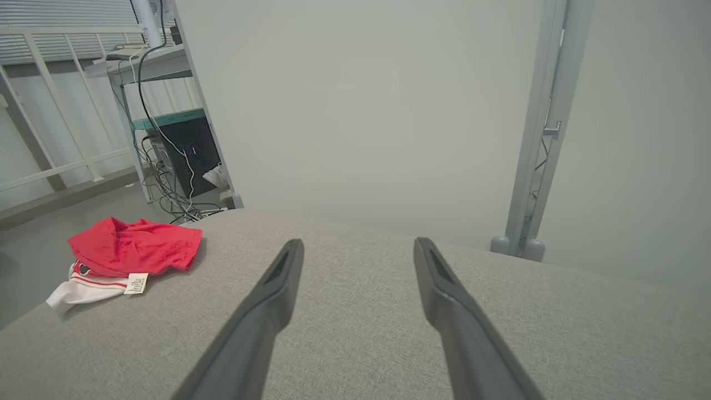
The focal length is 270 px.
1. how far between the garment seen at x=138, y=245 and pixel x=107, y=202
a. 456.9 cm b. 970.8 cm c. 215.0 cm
c
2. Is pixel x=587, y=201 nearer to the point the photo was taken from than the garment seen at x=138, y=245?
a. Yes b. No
b
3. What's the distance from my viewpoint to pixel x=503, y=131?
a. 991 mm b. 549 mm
b
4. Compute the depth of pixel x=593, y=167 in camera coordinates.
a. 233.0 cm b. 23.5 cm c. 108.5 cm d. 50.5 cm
d
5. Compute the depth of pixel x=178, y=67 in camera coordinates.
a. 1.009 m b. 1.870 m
a
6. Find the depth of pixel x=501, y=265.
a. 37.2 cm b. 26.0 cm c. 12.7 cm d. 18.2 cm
a
